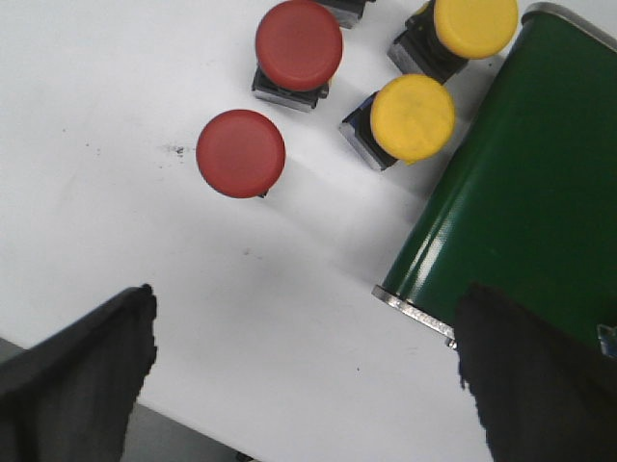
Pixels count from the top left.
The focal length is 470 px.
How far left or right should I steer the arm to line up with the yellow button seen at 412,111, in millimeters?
right by 47 mm
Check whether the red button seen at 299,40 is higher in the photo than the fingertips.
yes
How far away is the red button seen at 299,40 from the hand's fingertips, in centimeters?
13.7 cm
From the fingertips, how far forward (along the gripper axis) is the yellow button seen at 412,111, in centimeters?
11.3 cm
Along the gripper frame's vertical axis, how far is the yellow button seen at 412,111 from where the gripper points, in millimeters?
up by 40 mm
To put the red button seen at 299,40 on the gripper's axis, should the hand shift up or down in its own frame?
up
